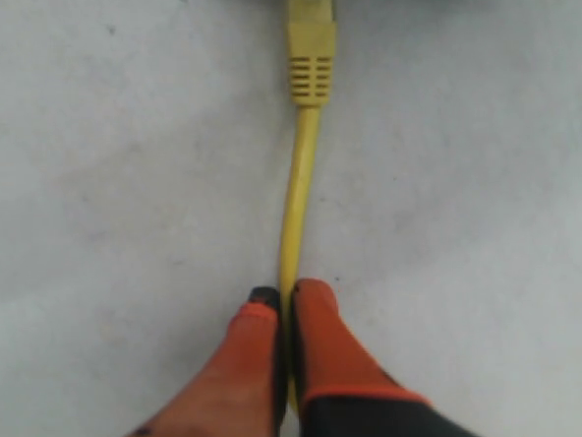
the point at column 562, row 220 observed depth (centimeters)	15.8
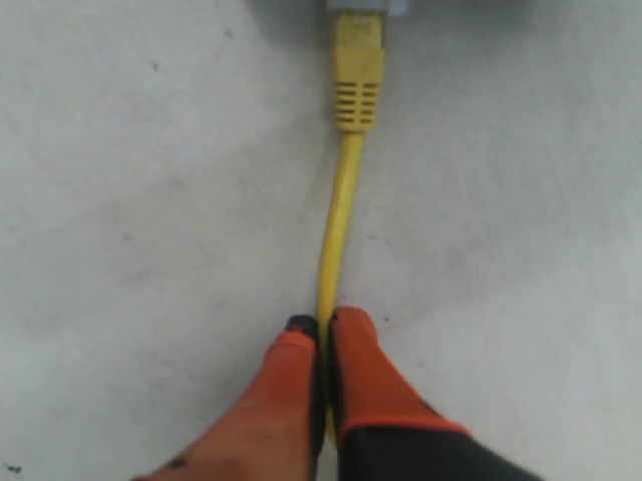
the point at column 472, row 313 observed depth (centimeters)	14.7
